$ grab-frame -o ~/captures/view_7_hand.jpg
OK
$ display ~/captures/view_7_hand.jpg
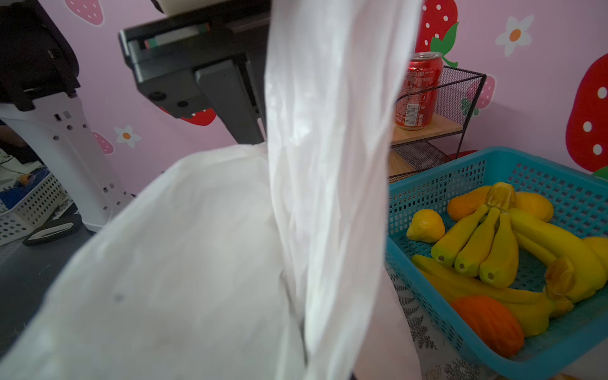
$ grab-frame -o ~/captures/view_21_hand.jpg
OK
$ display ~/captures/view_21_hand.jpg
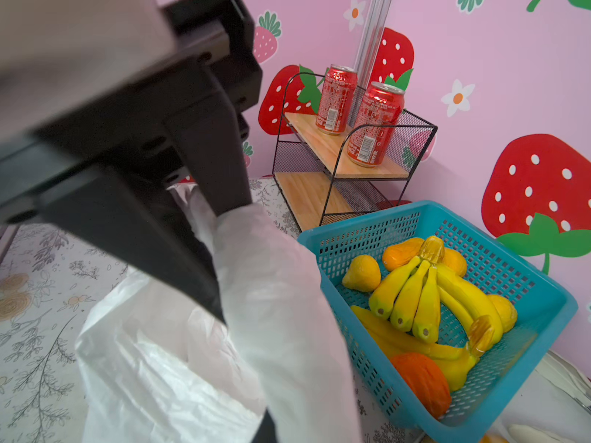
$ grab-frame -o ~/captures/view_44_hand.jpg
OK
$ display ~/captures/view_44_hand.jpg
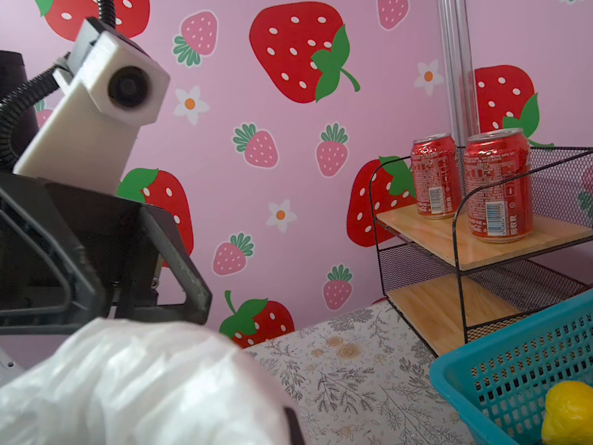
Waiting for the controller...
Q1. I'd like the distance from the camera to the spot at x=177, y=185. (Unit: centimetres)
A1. 65.1 cm

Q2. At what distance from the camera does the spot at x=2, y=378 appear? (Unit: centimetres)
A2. 35.1 cm

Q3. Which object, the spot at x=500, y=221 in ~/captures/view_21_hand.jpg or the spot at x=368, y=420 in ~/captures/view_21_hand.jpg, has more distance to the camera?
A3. the spot at x=500, y=221 in ~/captures/view_21_hand.jpg

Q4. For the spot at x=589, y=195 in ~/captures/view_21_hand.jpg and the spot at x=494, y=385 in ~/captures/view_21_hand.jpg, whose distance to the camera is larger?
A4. the spot at x=589, y=195 in ~/captures/view_21_hand.jpg

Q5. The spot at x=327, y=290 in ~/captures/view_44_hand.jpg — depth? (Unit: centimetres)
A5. 74.6 cm

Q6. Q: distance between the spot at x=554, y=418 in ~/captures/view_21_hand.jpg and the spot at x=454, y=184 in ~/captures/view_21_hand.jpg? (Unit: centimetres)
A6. 36.5 cm

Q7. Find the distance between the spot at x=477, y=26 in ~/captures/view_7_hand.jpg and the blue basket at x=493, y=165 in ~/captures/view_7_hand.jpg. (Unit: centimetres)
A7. 28.5 cm

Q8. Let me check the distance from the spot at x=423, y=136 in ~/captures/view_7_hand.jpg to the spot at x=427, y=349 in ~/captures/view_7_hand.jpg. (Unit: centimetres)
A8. 31.5 cm

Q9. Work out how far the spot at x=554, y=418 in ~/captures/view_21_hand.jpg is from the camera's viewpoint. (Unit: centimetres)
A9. 32.4 cm

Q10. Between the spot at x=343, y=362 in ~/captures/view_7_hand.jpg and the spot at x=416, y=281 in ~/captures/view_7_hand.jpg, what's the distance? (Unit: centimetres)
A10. 24.2 cm

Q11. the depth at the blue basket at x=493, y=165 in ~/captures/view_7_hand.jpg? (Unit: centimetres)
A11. 43.8 cm

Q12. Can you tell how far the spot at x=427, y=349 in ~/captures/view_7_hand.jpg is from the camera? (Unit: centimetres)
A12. 28.5 cm

